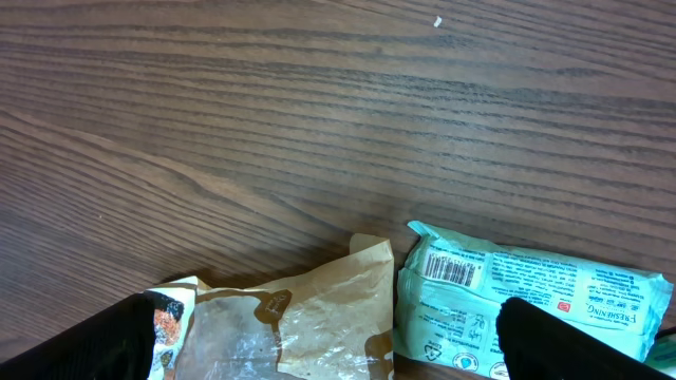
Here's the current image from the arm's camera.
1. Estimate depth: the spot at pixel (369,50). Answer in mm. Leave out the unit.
203
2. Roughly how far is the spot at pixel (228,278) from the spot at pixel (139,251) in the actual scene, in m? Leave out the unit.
0.067
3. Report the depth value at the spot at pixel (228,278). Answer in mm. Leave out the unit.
228
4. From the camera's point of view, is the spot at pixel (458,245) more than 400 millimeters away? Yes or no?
No
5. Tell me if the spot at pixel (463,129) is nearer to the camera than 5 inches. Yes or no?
No
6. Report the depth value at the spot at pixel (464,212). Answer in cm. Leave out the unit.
20.2
